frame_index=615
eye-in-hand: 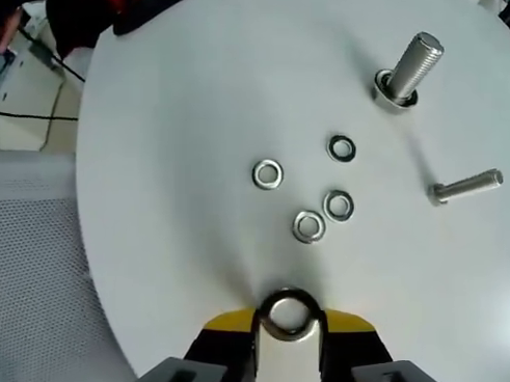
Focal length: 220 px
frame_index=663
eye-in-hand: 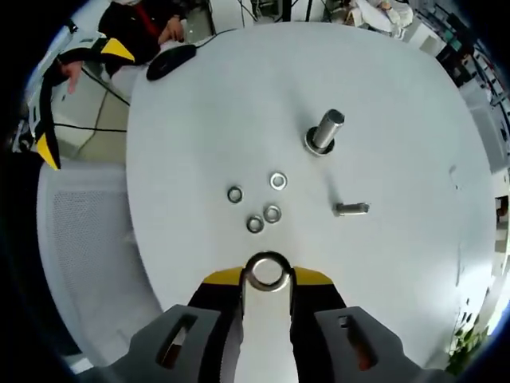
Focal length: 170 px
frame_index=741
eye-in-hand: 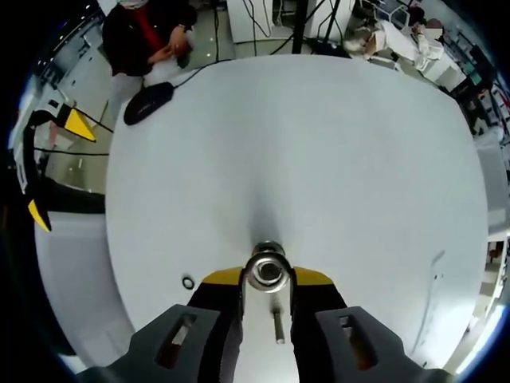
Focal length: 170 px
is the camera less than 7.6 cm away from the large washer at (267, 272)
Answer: Nope.
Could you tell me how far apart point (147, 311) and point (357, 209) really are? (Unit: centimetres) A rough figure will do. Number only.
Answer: 35
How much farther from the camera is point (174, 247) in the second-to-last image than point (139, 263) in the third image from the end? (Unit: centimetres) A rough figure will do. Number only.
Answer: 5
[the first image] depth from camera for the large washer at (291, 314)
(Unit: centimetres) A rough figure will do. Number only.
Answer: 11
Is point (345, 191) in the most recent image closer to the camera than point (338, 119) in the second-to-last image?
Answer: Nope.
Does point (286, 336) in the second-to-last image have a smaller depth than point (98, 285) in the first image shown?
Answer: Nope.
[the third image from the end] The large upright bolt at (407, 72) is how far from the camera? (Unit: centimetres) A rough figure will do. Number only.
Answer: 10
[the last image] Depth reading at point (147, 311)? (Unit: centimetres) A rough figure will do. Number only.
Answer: 17
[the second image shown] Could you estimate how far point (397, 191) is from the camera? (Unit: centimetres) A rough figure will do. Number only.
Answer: 18
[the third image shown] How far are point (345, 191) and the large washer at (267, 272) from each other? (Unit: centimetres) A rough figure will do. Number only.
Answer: 14
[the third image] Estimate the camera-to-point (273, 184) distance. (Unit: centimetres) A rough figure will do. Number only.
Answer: 20
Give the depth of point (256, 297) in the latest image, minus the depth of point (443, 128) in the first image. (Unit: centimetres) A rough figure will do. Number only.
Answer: 5
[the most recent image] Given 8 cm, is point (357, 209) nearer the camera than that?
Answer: Nope.
